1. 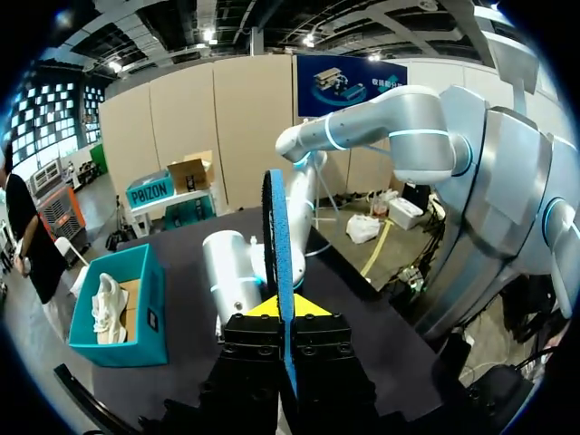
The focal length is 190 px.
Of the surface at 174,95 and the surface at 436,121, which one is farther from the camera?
the surface at 174,95
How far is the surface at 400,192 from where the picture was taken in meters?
2.40 metres
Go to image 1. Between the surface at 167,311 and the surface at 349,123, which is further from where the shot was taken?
the surface at 167,311
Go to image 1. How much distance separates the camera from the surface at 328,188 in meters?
2.57 metres
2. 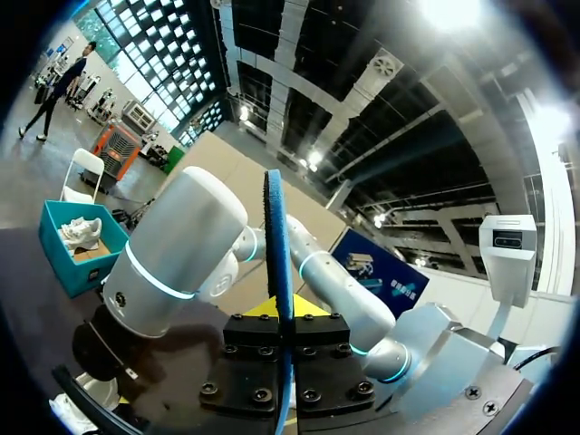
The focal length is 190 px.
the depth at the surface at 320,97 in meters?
4.65 metres
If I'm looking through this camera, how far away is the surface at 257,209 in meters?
2.21 metres
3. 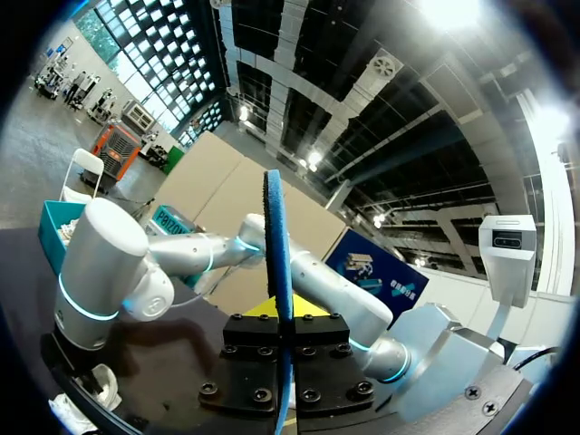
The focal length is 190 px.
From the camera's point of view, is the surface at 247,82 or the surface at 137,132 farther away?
the surface at 247,82
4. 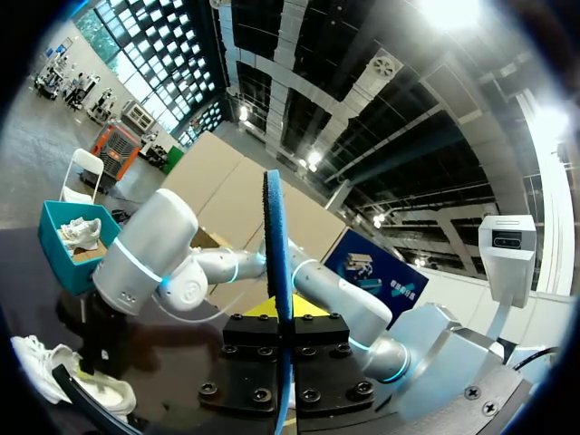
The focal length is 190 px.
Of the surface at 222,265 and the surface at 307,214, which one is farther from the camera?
the surface at 307,214
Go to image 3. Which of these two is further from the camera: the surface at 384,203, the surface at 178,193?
the surface at 384,203
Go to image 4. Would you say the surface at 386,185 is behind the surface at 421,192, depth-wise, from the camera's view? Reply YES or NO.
YES
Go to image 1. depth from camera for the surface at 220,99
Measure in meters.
1.54 metres
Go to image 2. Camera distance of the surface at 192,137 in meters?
7.67 metres
